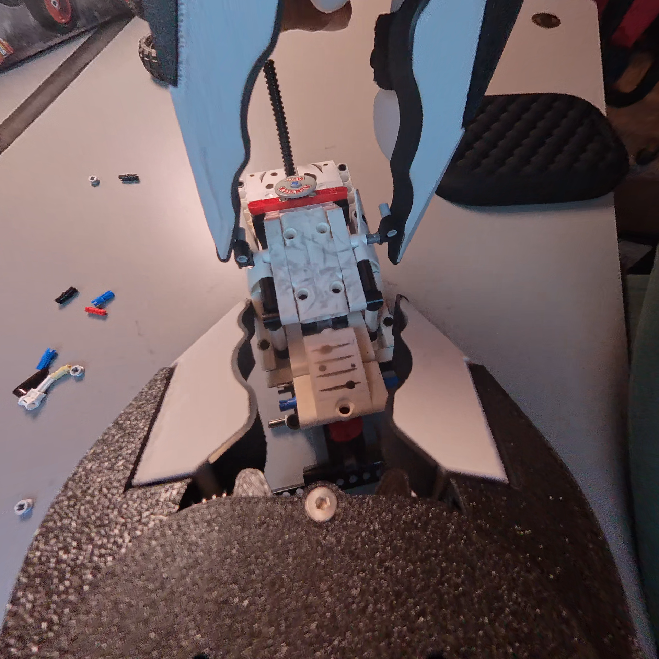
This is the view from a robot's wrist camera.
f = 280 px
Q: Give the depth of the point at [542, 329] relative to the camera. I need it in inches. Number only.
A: 8.2
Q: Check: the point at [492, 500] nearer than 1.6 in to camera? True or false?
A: False
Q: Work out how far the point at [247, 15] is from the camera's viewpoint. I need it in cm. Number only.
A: 7.6
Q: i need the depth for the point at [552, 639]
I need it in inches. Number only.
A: 1.5
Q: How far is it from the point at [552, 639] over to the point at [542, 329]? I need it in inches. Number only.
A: 8.6
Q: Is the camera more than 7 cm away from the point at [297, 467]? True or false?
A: True
